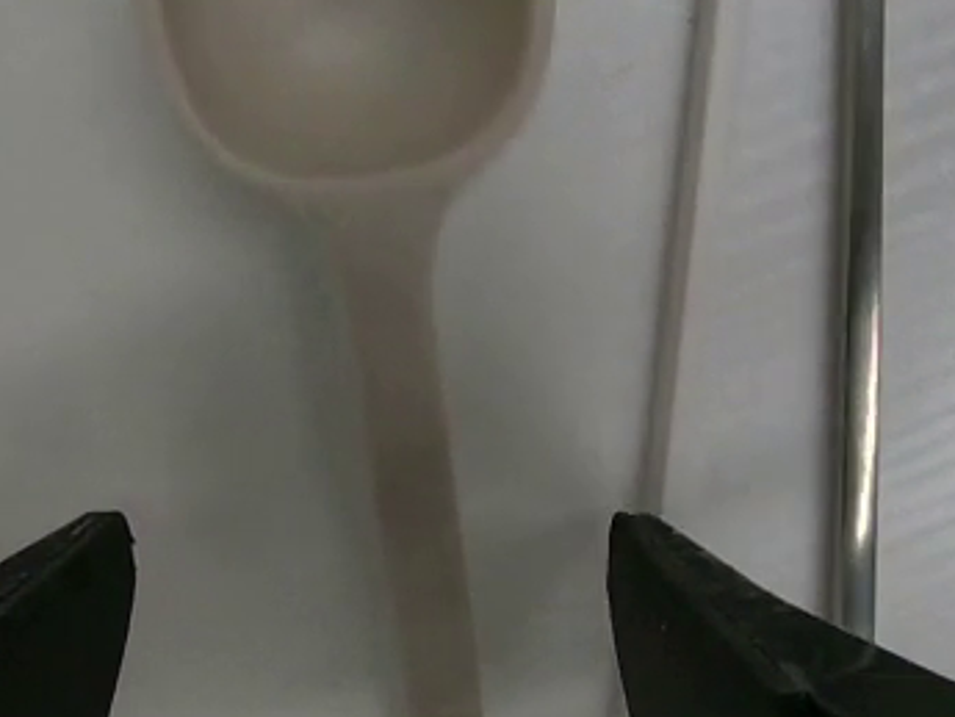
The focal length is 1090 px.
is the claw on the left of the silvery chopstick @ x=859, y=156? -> Yep.
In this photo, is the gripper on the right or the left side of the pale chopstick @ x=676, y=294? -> Left.
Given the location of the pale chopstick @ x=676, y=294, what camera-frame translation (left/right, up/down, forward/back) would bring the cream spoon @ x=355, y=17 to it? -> 0.043 metres right, 0.035 metres down, 0.006 metres forward.
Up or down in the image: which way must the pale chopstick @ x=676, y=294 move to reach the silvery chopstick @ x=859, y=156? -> Up.
